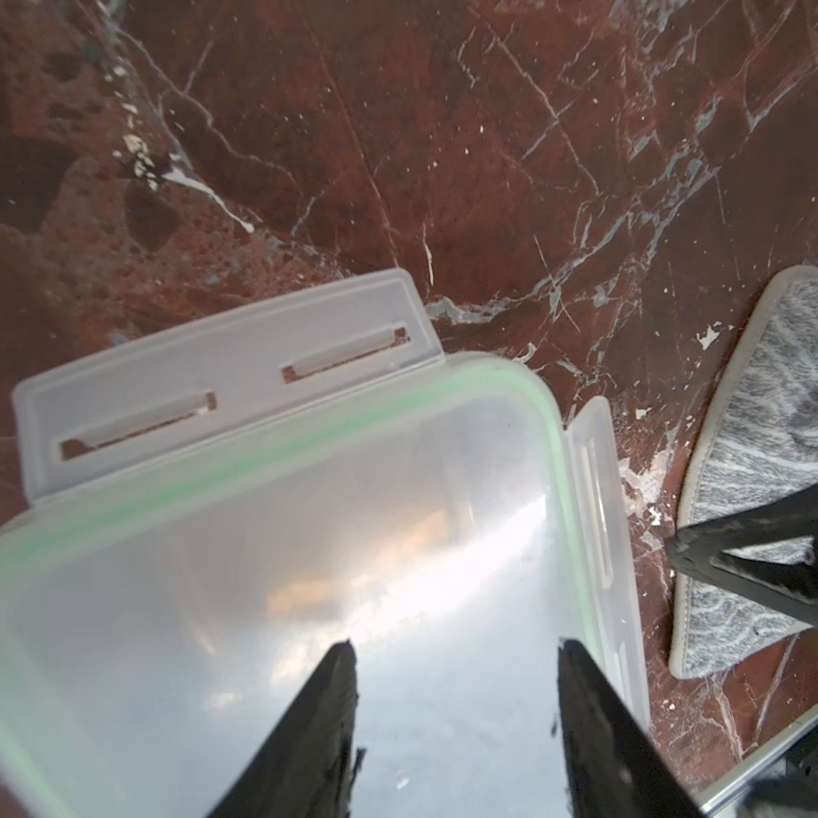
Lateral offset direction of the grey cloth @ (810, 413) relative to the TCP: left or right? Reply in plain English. Aligning the TCP with the grey cloth requires a shift to the right.
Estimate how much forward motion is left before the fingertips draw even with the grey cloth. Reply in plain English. Along where the gripper points, the separation between its tips and the grey cloth is 16.0 cm.
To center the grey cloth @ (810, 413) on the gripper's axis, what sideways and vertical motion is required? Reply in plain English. The in-plane displacement from the gripper axis to the grey cloth @ (810, 413) amounts to 19.4 cm to the right and 2.8 cm down.
